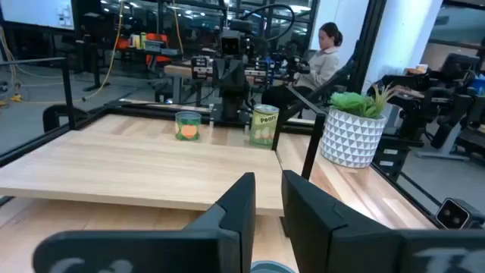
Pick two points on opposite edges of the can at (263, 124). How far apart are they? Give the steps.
True span ≈ 6.1 cm
Opposite edges: (251, 123), (276, 126)
Span in pixels = √((276 − 251)² + (126 − 123)²) = 25 px
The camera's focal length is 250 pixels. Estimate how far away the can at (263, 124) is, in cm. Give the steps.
Distance from the camera = focal length × true span ÷ span in pixels = 250 × 6.1 ÷ 25 = 61.0 cm
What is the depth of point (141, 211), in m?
0.343
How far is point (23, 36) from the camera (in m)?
3.192
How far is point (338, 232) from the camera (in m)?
0.057
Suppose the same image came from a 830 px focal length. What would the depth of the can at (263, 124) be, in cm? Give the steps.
Distance from the camera = focal length × true span ÷ span in pixels = 830 × 6.1 ÷ 25 = 202.5 cm
